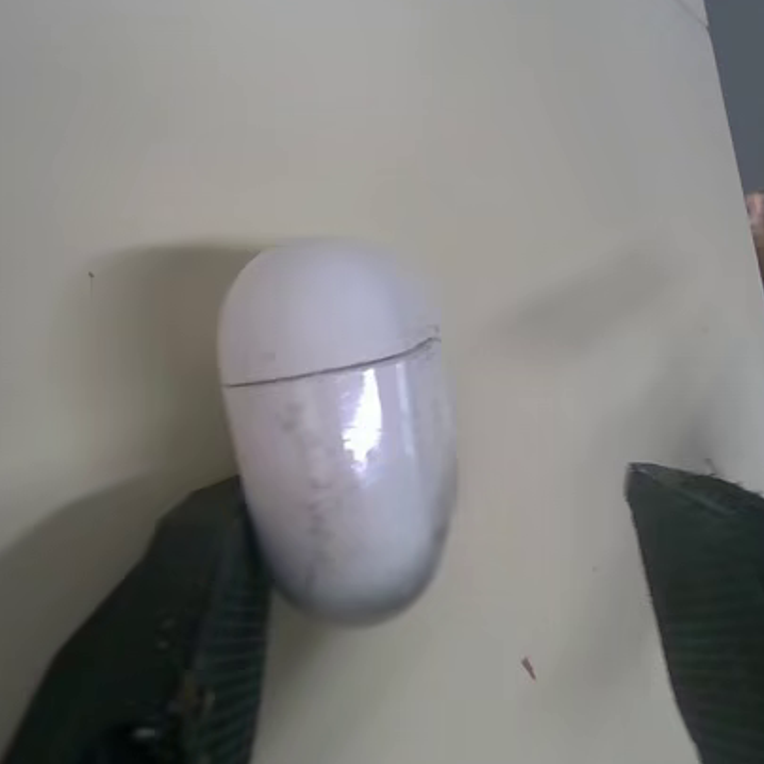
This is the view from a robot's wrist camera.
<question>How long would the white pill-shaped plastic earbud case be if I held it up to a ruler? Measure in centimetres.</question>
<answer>4</answer>
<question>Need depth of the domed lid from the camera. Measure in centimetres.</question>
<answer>8</answer>
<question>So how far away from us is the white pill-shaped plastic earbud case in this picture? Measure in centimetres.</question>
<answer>8</answer>
